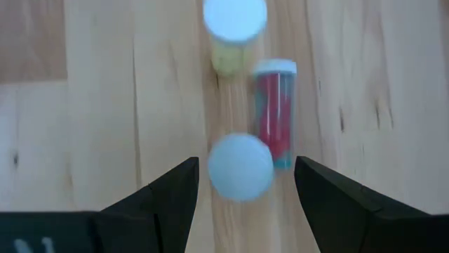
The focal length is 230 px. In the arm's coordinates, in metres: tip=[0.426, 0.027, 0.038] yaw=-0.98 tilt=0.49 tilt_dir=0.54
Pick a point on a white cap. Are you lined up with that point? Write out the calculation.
White cap: at (240, 167)
Going straight down, the gripper lands at: (249, 166)
Offset right in the image ≈ -0.006 m
Offset up in the image ≈ 0.000 m
Image right, in the arm's axes = (cos(yaw), sin(yaw)) = (cos(-0.98), sin(-0.98)) = (0.557, -0.830)
Image up, in the arm's axes = (-sin(yaw), cos(yaw)) = (0.830, 0.557)
Move = offset right × image right + offset up × image up = -0.006 × (0.557, -0.830) + 0.000 × (0.830, 0.557) = (-0.003, 0.005) m
New position = tip + move = (0.426, 0.027) + (-0.003, 0.005) = (0.423, 0.032) m
Distance to move = √((-0.003)² + 0.005²) = 0.006 m
Lined up (within 0.02 m)? 0.006 < 0.02, so yes
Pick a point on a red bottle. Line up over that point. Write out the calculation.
Red bottle: at (275, 113)
Going straight down, the gripper lands at: (249, 166)
Offset right in the image ≈ 0.019 m
Offset up in the image ≈ 0.030 m
Image right, in the arm's axes = (cos(yaw), sin(yaw)) = (cos(-0.98), sin(-0.98)) = (0.557, -0.830)
Image up, in the arm's axes = (-sin(yaw), cos(yaw)) = (0.830, 0.557)
Move = offset right × image right + offset up × image up = 0.019 × (0.557, -0.830) + 0.030 × (0.830, 0.557) = (0.035, 0.001) m
New position = tip + move = (0.426, 0.027) + (0.035, 0.001) = (0.461, 0.028) m
Distance to move = √(0.035² + 0.001²) = 0.035 m
Lined up before the move (within 0.02 m)? 0.035 ≥ 0.02, so no
